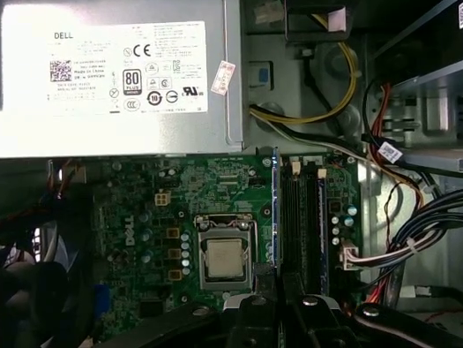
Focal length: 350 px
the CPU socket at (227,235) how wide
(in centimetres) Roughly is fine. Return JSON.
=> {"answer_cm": 5}
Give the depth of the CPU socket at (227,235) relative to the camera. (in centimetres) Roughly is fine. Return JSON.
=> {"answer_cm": 30}
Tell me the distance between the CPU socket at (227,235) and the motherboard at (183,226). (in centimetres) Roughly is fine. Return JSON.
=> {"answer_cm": 4}
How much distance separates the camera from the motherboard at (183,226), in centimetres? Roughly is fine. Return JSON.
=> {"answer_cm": 30}
